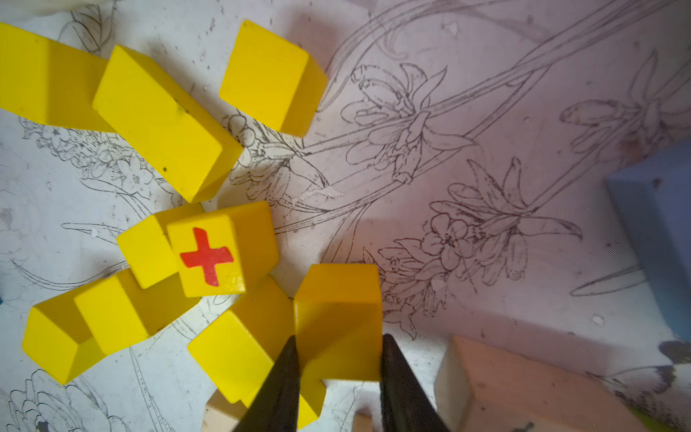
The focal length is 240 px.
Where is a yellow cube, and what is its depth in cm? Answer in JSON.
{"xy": [336, 300], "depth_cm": 8.2}
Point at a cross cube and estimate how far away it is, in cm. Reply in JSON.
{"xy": [208, 258], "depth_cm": 9.0}
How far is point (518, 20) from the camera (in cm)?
8.4
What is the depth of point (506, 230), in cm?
9.6
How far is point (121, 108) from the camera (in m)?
0.103
